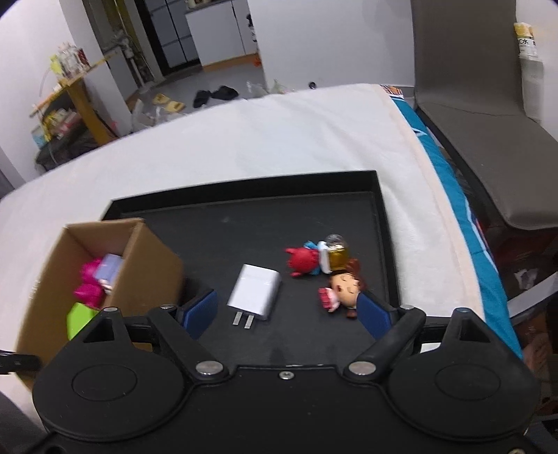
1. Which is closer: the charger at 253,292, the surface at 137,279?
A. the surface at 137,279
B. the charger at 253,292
A
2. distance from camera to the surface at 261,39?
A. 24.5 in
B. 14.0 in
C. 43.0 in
C
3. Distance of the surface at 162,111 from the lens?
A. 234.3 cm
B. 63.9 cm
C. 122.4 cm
C
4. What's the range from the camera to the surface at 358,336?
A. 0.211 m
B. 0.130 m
A
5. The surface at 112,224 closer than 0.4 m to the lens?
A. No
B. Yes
B
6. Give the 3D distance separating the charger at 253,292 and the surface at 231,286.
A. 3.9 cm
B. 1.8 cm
A
